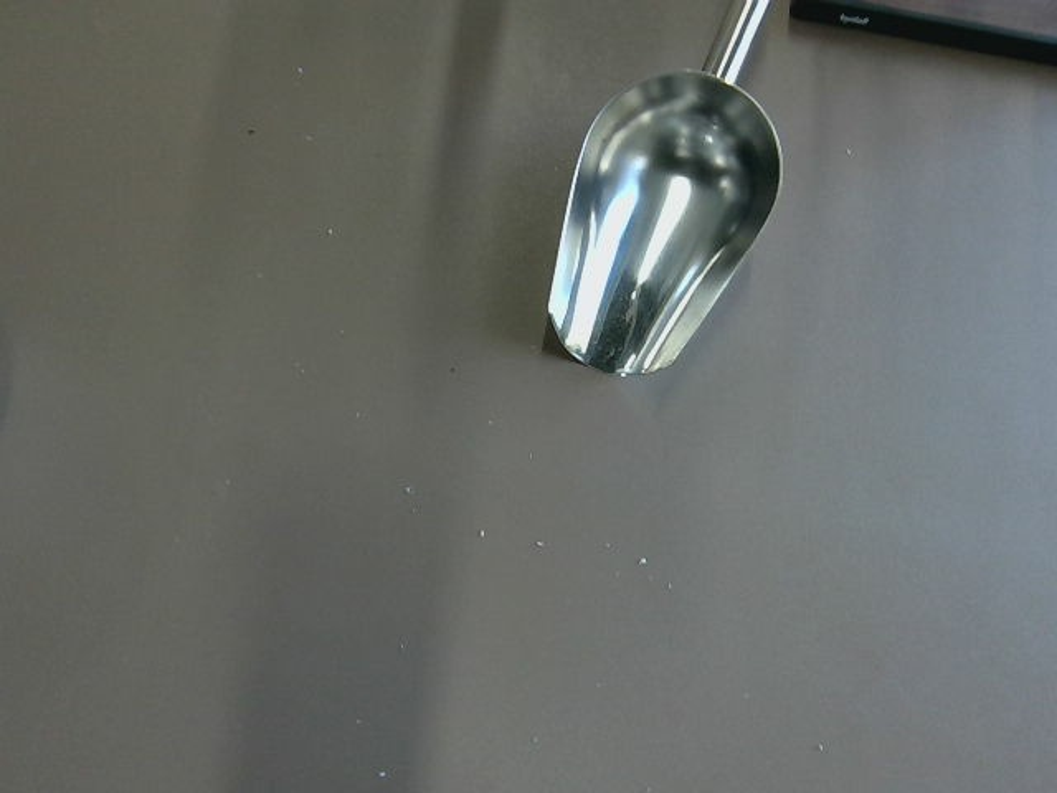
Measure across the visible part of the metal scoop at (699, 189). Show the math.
True size: about 9.6 cm
Edge pixels: (580, 155), (770, 210)
Size in the image = sqrt((770 - 580)^2 + (210 - 155)^2) = 198 px
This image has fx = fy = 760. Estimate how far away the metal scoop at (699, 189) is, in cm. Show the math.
Depth = focal length * true size / size in the image = 760 * 9.6 / 198 = 36.8 cm
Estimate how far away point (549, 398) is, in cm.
39.0
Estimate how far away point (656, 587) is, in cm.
37.8
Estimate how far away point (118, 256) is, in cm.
39.5
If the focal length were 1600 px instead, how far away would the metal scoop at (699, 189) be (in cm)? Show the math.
Depth = focal length * true size / size in the image = 1600 * 9.6 / 198 = 77.6 cm
